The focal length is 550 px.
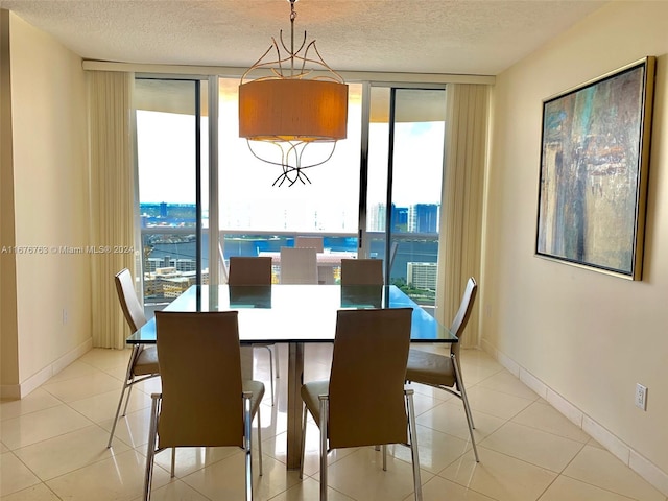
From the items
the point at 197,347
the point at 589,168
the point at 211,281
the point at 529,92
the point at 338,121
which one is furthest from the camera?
the point at 211,281

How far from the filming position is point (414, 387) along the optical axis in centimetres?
393

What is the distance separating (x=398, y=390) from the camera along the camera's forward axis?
2201 millimetres

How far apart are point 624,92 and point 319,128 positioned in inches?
63.5

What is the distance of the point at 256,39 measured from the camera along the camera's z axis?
12.5 feet

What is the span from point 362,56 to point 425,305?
232 cm

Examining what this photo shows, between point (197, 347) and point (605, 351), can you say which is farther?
point (605, 351)

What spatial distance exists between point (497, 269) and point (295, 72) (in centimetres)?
242

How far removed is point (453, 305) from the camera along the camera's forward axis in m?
4.97

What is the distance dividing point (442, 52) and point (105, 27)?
2.35 metres

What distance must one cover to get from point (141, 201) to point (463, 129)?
2.92 meters

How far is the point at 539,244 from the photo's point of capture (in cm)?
379

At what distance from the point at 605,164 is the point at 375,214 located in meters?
2.33

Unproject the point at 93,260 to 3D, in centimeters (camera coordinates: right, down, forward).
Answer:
(-207, 9, 471)

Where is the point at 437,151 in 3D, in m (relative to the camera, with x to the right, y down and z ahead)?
(0.95, -0.90, 4.99)

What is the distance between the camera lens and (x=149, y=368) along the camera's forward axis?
2.90 m

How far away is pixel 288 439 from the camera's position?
271cm

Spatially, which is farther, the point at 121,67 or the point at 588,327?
the point at 121,67

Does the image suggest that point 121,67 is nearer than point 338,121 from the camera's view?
No

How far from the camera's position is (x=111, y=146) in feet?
15.2

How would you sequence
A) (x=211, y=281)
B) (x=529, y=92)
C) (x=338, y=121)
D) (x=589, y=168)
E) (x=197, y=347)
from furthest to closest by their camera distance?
(x=211, y=281) > (x=529, y=92) > (x=589, y=168) > (x=338, y=121) > (x=197, y=347)

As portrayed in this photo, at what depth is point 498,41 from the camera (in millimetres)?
3725

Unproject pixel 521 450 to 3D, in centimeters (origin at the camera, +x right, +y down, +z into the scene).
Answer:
(102, 108, 297)
